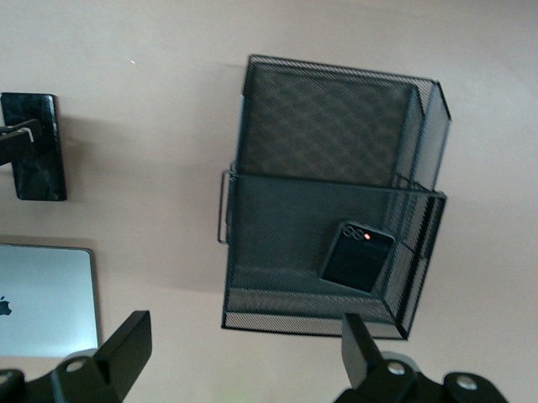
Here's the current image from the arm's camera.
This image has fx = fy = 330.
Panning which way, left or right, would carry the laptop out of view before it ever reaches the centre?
right
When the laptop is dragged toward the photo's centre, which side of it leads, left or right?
right
